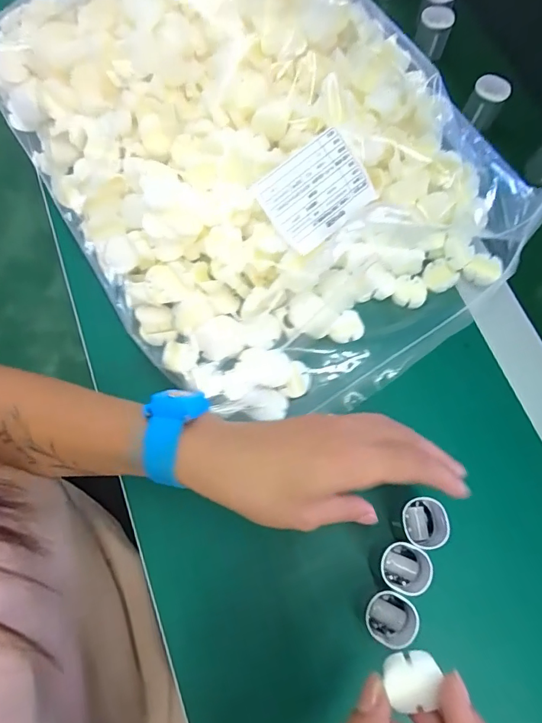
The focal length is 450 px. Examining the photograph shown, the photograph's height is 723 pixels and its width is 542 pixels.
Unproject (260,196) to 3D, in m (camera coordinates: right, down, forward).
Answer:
(-0.008, -0.113, 0.308)

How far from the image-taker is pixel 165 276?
330 millimetres

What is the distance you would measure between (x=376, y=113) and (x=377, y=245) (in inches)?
4.05

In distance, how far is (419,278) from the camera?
359 millimetres

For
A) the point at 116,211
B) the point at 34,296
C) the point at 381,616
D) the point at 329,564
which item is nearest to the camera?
the point at 381,616

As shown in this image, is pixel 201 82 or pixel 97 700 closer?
pixel 97 700

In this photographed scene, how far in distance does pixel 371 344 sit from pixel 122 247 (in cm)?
20.1

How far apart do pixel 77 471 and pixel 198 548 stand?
0.097 m

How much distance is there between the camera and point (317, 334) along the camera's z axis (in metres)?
0.337

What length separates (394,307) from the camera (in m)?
0.354

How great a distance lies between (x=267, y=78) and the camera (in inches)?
13.83

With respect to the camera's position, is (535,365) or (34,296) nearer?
(535,365)

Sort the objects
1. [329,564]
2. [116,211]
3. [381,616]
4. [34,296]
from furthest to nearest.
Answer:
[34,296] > [116,211] > [329,564] > [381,616]

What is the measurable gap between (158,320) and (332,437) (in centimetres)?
16.7

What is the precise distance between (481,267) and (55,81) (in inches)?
15.13

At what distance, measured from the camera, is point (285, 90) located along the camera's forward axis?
34.7 centimetres

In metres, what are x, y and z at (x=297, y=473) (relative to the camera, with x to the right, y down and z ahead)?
(0.014, 0.060, 0.239)

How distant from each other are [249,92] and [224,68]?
0.083 ft

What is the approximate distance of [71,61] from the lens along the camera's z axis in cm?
37.4

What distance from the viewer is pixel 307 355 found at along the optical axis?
33.6 centimetres

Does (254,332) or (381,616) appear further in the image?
(254,332)

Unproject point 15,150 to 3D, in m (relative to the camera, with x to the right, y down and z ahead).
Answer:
(-0.702, -0.579, 1.232)

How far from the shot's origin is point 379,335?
0.347 m
